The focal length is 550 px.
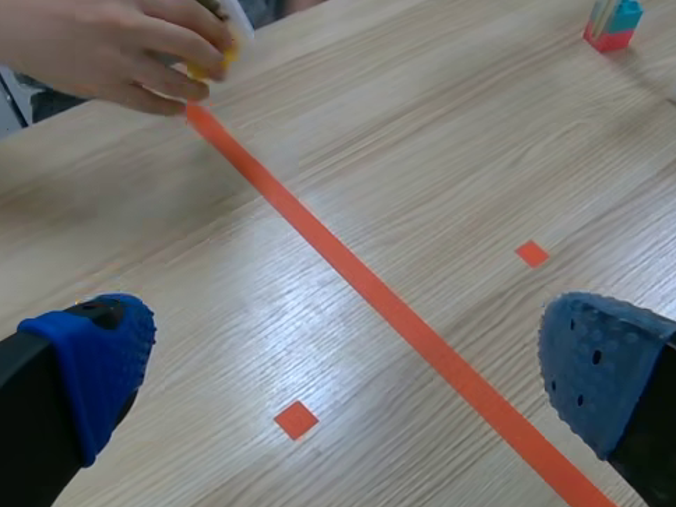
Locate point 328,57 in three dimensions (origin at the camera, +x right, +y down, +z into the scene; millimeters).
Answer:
(-10, -201, 583)

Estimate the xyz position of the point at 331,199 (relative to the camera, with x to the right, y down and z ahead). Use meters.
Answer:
(-0.006, -0.044, 0.455)

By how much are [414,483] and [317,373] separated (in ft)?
0.297

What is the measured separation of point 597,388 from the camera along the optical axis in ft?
0.325

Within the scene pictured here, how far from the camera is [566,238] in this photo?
16.96 inches

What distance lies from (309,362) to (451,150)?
242 millimetres

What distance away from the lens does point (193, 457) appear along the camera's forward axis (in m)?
0.316

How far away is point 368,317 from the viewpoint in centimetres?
38.2

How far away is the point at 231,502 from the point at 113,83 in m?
0.295

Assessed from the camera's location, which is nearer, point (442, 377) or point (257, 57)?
point (442, 377)

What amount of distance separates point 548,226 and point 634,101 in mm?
195

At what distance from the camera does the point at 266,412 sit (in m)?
0.335

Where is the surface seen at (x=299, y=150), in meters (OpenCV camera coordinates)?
(-0.035, -0.091, 0.492)

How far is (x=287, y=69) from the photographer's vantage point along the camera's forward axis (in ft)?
1.872

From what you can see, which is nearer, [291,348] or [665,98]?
[291,348]

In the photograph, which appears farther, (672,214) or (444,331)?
(672,214)

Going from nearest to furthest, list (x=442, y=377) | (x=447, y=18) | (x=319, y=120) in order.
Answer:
(x=442, y=377) → (x=319, y=120) → (x=447, y=18)

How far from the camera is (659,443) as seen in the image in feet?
0.286

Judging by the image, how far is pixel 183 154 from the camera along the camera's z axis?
0.487 meters

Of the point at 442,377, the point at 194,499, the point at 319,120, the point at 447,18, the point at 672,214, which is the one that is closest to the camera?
the point at 194,499

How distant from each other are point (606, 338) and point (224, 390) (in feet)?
0.934

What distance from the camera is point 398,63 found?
1.896ft

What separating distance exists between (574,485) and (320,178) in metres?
0.294
